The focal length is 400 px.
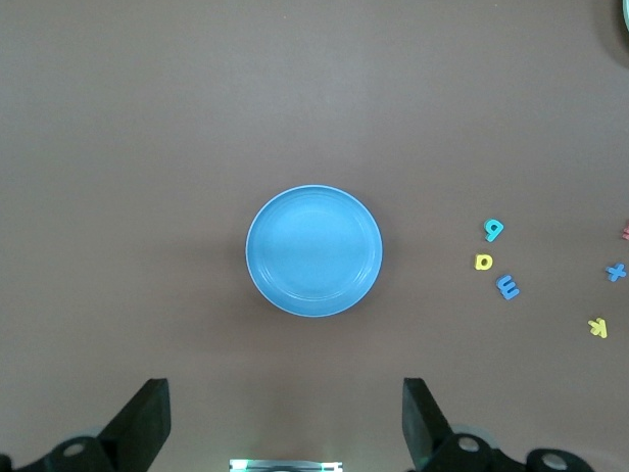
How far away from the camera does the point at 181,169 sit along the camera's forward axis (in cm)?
57.1

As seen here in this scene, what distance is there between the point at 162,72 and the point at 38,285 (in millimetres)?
376

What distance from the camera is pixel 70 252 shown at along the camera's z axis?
592 millimetres

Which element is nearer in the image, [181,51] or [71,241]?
[181,51]

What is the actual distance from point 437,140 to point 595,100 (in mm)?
233

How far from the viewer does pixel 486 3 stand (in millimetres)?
536

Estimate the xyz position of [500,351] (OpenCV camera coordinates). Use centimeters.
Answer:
(30.5, 19.0, 64.4)

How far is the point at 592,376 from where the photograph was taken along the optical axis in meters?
0.66

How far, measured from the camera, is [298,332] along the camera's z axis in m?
0.63

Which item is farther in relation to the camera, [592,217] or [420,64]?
[592,217]

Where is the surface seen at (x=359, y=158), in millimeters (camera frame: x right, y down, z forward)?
(66, -112, 574)

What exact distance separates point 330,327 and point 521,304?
30.6 centimetres

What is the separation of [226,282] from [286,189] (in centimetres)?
17.0

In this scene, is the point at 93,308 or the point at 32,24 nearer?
the point at 32,24

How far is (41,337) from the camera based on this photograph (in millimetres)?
619

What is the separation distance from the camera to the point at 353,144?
0.57 meters

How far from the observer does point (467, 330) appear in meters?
0.63

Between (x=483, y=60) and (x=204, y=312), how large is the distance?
0.55 metres

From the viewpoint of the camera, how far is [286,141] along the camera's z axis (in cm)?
56.7

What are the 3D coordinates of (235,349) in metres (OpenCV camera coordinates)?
(-0.127, 0.182, 0.631)

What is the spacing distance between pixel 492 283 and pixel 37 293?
708 millimetres
